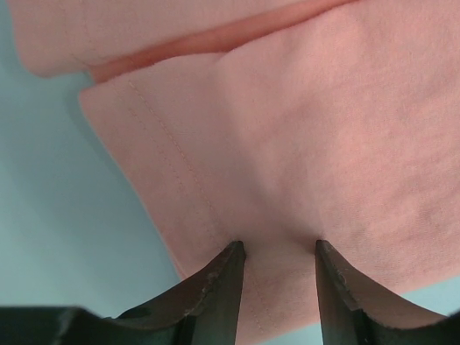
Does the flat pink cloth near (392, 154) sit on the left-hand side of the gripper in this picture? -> No.
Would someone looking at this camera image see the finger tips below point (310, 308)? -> No.
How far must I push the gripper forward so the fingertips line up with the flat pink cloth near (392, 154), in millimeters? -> About 22 millimeters.
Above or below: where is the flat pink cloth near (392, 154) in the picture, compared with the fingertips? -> Above.
